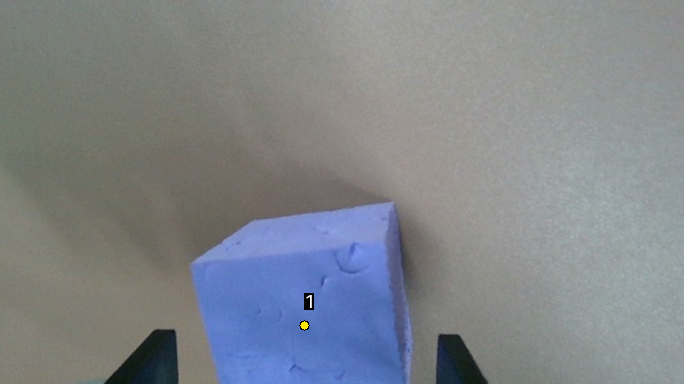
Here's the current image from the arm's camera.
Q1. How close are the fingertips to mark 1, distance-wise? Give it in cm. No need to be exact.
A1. 4 cm

